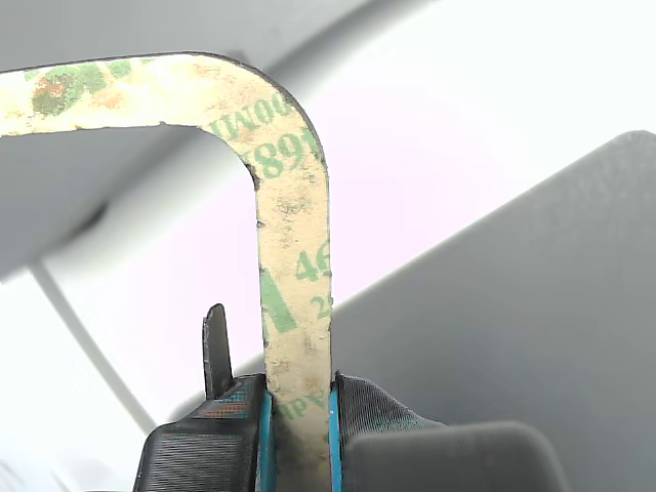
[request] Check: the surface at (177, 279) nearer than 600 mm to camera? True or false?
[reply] true
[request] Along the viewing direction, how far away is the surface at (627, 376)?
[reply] 253 mm
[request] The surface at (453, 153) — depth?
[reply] 243 mm
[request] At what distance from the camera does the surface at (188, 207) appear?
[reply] 266 mm
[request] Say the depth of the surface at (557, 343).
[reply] 255 mm
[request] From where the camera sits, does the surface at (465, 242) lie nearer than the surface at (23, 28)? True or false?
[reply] false
